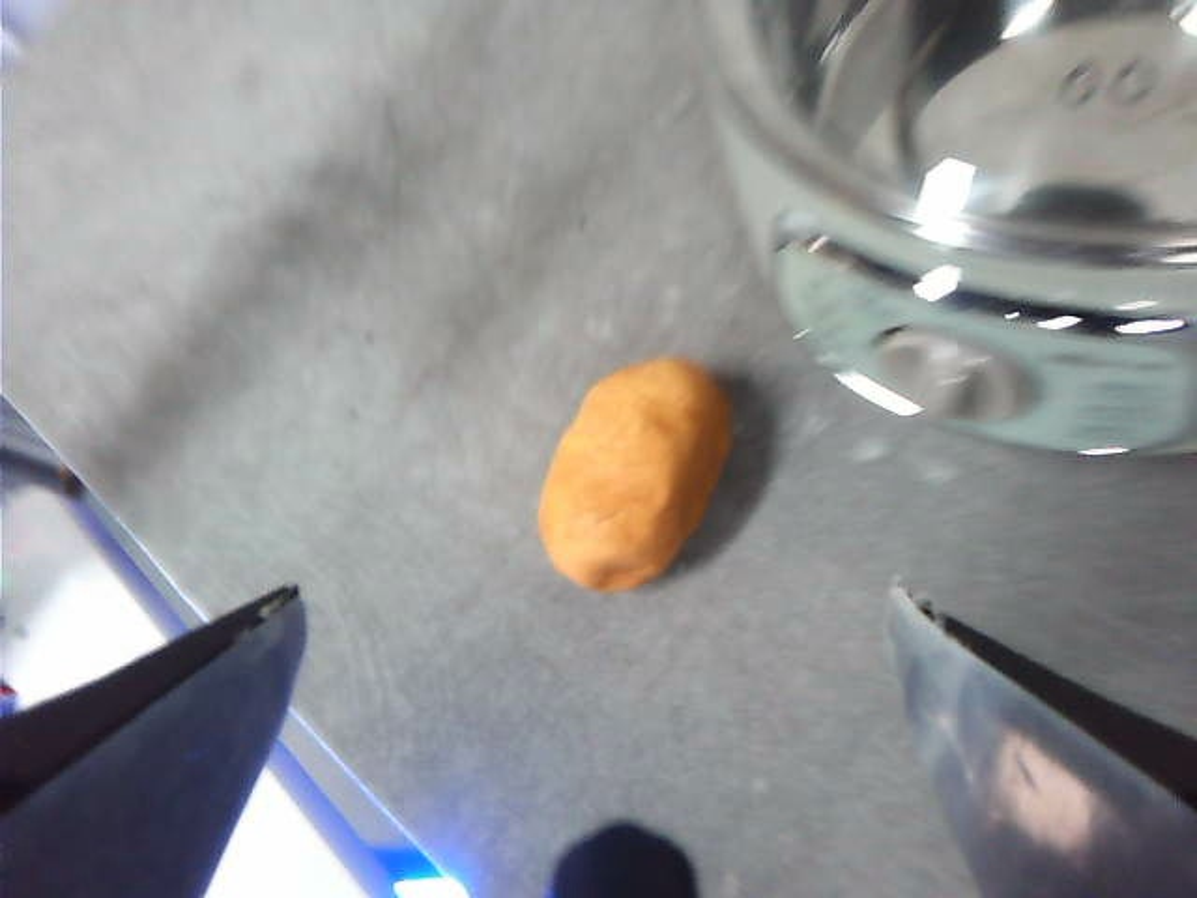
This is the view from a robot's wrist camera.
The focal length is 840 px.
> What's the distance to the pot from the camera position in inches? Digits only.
8.4
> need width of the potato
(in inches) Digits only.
2.3
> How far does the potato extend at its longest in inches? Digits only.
3.5
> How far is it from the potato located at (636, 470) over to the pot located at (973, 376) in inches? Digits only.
4.5
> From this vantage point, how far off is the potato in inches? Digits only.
11.3
